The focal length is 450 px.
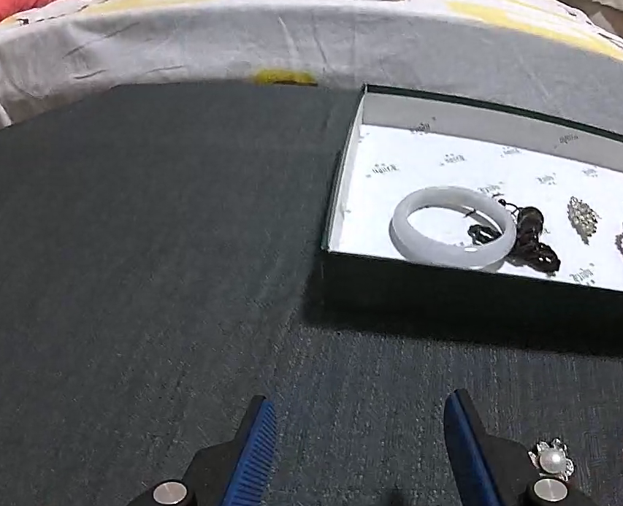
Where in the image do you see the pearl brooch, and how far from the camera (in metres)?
(554,458), 0.138 metres

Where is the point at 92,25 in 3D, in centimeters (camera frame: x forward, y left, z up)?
(52.7, 32.0, 33.0)

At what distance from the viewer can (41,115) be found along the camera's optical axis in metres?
0.44

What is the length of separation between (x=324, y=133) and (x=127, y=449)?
286 millimetres

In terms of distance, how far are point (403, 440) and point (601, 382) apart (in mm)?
102

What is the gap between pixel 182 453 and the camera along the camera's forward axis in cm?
15.0

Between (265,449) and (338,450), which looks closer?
(265,449)

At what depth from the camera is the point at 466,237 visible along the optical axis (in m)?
0.24

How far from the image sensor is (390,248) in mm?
237

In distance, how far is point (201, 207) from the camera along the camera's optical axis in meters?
0.27

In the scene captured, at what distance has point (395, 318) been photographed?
0.20 meters

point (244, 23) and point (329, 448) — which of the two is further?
point (244, 23)

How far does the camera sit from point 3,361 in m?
0.18

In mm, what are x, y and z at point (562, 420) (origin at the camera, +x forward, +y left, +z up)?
(157, -105, -69)

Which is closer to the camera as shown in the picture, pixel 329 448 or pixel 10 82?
pixel 329 448

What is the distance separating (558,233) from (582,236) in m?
0.02

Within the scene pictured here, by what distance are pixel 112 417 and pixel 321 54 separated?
461mm

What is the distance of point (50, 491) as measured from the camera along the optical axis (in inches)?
5.23
